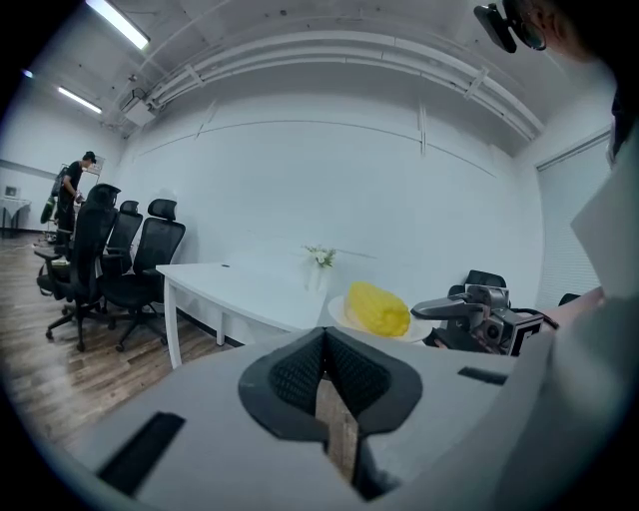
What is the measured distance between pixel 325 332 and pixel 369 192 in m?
1.192

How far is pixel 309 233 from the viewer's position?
114.0cm

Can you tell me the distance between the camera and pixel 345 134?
3.643 ft

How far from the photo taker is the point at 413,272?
1.057 meters

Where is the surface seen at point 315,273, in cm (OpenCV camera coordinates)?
(-4.6, 12.7, 98.8)

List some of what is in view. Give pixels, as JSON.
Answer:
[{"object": "corn", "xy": [377, 306]}, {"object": "person", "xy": [71, 190]}]

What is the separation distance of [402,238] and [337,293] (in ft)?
2.152

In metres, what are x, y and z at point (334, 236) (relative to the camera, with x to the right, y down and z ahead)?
(0.098, -0.142, 1.120)

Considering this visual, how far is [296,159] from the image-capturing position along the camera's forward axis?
115.4 cm

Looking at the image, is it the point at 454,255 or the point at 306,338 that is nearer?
the point at 306,338

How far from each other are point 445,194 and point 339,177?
3.038ft

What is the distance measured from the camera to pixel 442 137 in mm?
1016

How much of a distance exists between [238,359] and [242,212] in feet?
4.554

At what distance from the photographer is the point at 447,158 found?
3.333ft

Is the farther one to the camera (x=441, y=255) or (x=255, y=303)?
(x=441, y=255)

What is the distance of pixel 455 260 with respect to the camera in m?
1.015

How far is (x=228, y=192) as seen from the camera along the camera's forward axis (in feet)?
4.024

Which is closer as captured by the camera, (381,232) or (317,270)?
(317,270)
